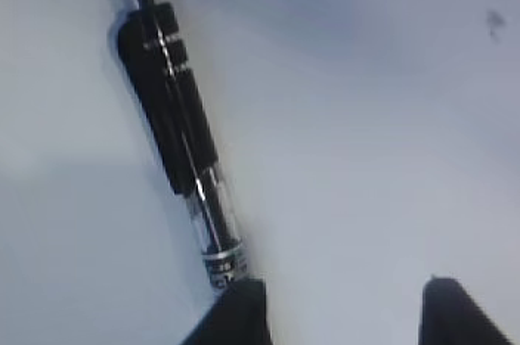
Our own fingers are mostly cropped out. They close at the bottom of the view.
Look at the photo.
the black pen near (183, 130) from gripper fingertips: 3 inches.
